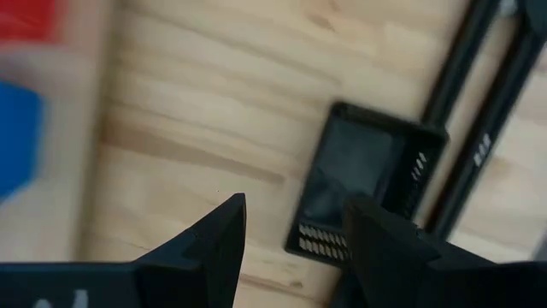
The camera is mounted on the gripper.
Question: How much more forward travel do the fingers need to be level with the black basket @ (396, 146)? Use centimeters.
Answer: 18.9 centimeters

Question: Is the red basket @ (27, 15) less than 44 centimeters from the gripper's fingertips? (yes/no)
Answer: yes

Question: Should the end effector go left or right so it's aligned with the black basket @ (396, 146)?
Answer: right

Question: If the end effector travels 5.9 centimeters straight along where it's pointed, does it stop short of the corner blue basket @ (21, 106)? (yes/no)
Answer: yes

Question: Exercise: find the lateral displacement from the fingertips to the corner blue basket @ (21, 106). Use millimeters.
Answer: left 221 millimeters

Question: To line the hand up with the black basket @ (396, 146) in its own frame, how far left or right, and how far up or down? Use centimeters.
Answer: right 12.5 centimeters / down 3.8 centimeters

